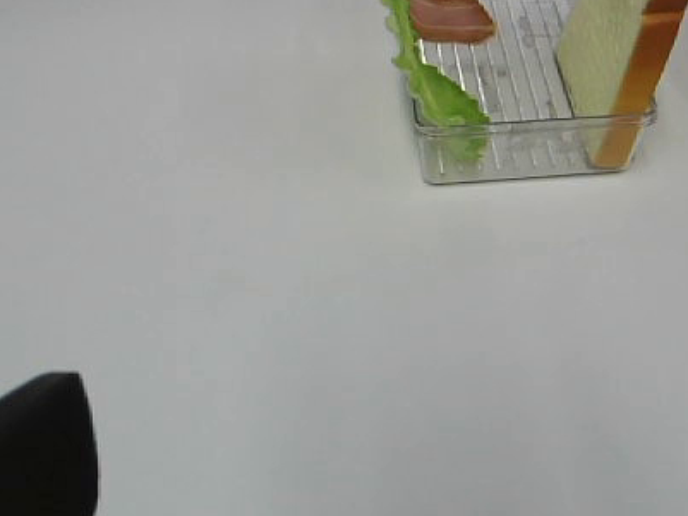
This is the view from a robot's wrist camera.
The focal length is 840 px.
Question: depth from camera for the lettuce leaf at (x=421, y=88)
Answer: Around 47.3 centimeters.

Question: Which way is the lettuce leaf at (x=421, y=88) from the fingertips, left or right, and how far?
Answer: Around 0.2 centimeters left.

